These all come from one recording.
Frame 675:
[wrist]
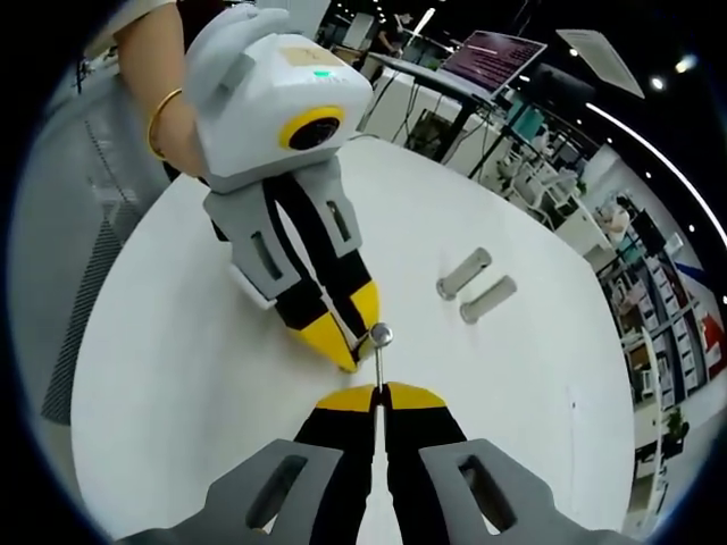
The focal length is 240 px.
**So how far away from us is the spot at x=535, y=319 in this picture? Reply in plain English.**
In this image, the depth of the spot at x=535, y=319 is roughly 29.6 cm.

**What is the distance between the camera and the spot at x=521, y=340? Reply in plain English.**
The spot at x=521, y=340 lies at roughly 25.9 cm from the camera.

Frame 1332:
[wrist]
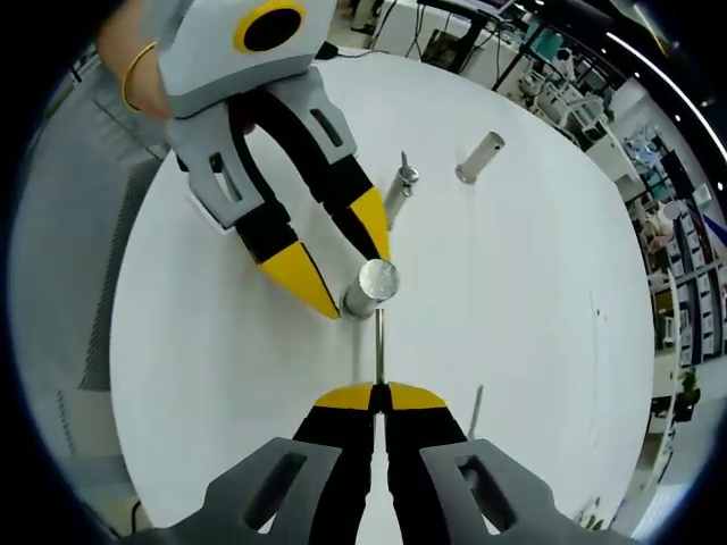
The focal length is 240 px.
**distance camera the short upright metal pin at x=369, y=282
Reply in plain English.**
The z-distance from the camera to the short upright metal pin at x=369, y=282 is 10.6 cm.

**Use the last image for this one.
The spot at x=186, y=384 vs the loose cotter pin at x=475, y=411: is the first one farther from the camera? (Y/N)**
N

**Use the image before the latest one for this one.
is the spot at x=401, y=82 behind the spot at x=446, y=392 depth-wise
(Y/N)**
Y

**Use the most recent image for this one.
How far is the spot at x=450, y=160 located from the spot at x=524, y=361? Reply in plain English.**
Between the spot at x=450, y=160 and the spot at x=524, y=361, the distance is 22.3 cm.

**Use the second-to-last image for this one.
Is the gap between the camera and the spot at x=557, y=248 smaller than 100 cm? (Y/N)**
Y

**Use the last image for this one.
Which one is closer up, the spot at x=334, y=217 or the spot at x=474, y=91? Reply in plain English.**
Of the two, the spot at x=334, y=217 and the spot at x=474, y=91, the one nearest the camera is the spot at x=334, y=217.

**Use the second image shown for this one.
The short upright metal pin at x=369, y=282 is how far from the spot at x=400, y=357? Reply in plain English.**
The short upright metal pin at x=369, y=282 lies at a distance from the spot at x=400, y=357 of about 8.1 cm.

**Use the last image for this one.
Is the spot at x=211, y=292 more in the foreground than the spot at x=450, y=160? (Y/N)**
Y

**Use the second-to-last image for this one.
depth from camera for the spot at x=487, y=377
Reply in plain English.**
Measured from the camera, the spot at x=487, y=377 is 20.8 cm away.

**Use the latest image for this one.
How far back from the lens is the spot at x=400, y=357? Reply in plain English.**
Relative to the camera, the spot at x=400, y=357 sits at a depth of 16.3 cm.

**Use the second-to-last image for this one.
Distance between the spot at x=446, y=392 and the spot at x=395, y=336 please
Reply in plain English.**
A straight line from the spot at x=446, y=392 to the spot at x=395, y=336 would be 6.8 cm long.

